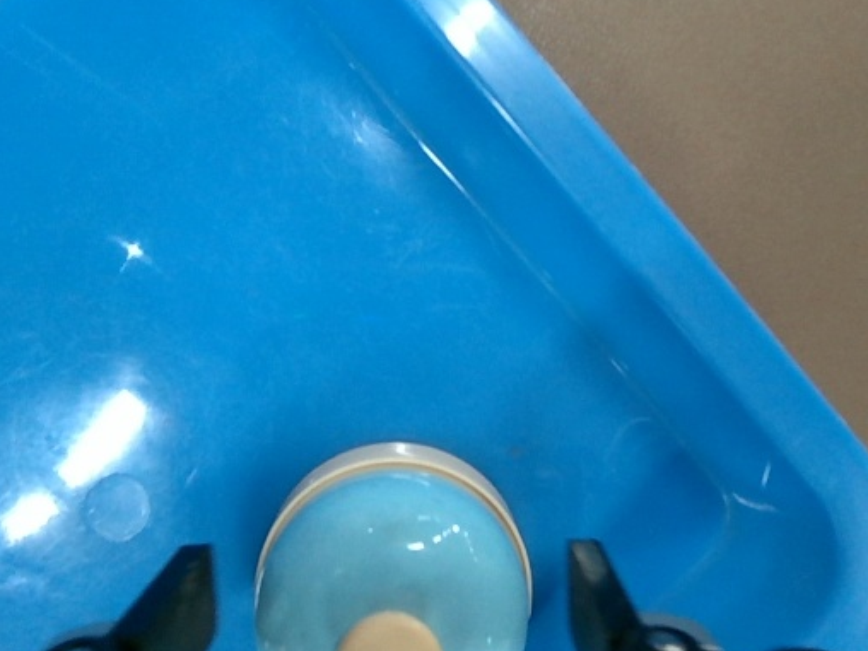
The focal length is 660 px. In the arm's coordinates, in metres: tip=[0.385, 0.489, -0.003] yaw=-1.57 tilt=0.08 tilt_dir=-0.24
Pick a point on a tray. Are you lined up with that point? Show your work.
Tray: pixel (250, 205)
Spot straight below the gripper: (390, 559)
Error right in the picture ≈ -0.033 m
Error up in the picture ≈ 0.087 m
Picture right, in the arm's axes = (cos(yaw), sin(yaw)) = (cos(-1.57), sin(-1.57)) = (0.001, -1.000)
Picture up, in the arm's axes = (-sin(yaw), cos(yaw)) = (1.000, 0.001)
Move = error right × picture right + error up × picture up = -0.033 × (0.001, -1.000) + 0.087 × (1.000, 0.001) = (0.087, 0.033) m
Target = tip + move = (0.385, 0.489) + (0.087, 0.033) = (0.472, 0.522) m
Distance to move = √(0.087² + 0.033²) = 0.093 m
Lined up (within 0.02 m)? 0.093 ≥ 0.02, so no
